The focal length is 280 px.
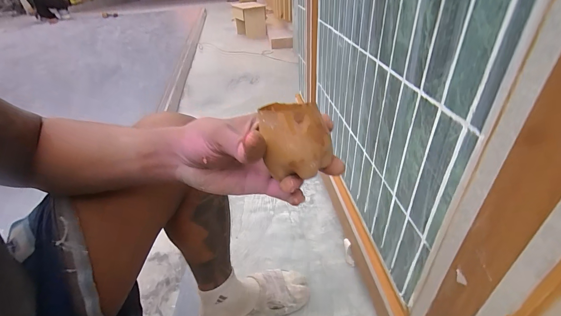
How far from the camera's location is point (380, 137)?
0.530 m

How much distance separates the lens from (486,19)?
266mm

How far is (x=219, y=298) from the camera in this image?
1.982 ft

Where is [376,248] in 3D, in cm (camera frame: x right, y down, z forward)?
(21.0, 19.7, 60.6)

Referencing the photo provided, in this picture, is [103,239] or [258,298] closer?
[103,239]

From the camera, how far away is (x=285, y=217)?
0.943 m

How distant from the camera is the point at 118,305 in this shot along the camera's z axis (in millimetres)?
406

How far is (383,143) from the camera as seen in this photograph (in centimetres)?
52.1

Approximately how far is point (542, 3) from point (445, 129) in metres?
0.157

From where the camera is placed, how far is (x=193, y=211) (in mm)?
452

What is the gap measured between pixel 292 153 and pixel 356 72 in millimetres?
497

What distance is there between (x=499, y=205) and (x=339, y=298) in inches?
21.34

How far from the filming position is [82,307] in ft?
1.142

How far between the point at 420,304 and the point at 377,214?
19.3 centimetres

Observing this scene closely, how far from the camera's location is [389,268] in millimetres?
562

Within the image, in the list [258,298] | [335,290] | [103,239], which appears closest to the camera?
[103,239]

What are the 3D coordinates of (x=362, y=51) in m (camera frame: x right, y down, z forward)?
(0.168, -0.217, 0.568)

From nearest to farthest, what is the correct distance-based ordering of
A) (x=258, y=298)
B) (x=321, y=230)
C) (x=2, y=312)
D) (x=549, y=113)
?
1. (x=549, y=113)
2. (x=2, y=312)
3. (x=258, y=298)
4. (x=321, y=230)

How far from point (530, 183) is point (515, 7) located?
150mm

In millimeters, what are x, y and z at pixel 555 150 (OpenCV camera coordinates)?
(203, -5, 205)

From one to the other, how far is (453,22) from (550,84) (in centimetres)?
14.3

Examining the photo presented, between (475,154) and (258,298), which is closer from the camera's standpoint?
(475,154)

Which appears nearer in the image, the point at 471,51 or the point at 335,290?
the point at 471,51
